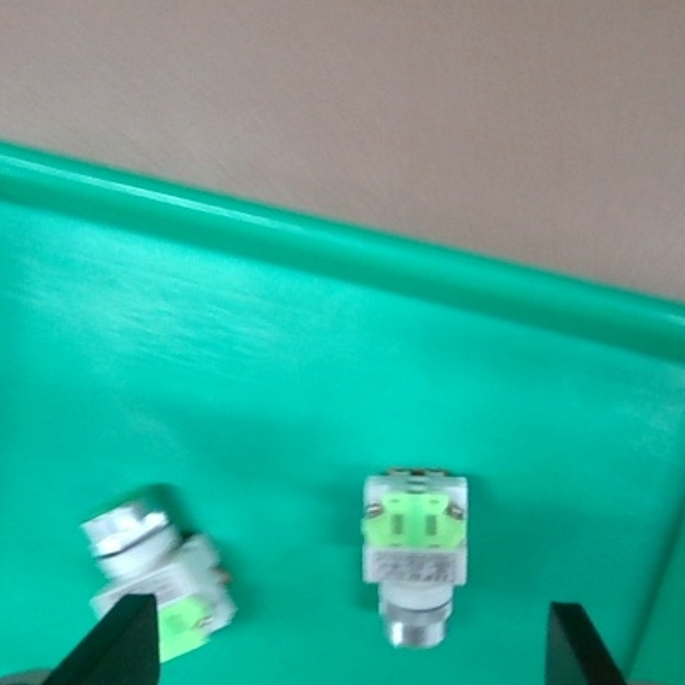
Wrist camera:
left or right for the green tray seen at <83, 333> Left.
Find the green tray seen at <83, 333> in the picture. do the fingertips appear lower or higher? Lower.
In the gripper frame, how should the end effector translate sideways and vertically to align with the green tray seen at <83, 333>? Left by 11.1 cm, up by 7.5 cm.
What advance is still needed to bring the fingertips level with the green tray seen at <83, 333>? 10.0 cm.
